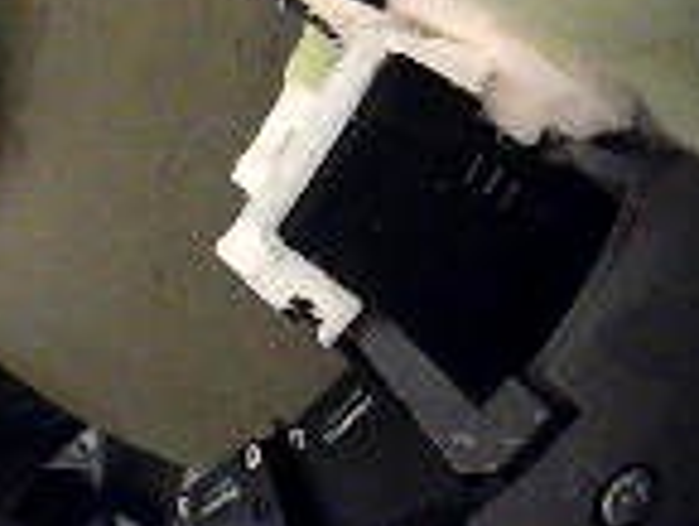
(1) If you measured straight from the surface at (x=122, y=214) to the surface at (x=209, y=441) with a ruler, what would you get, in inches? Leave out the unit.
Solution: 6.2
(2) When you look at this picture and think about how far things are from the camera, which would you say is nearer, the surface at (x=98, y=137) or the surface at (x=21, y=393)?
Solution: surface at (x=98, y=137)
(3) Please verify whether the lens is less than 4 inches from the surface at (x=50, y=41).
Solution: Nope
(4) Which object lies further away from the lens, the surface at (x=209, y=441) or the surface at (x=228, y=7)?
Solution: surface at (x=209, y=441)
(5) The surface at (x=233, y=69) is less than 2.7 inches from camera, true?
Solution: Nope
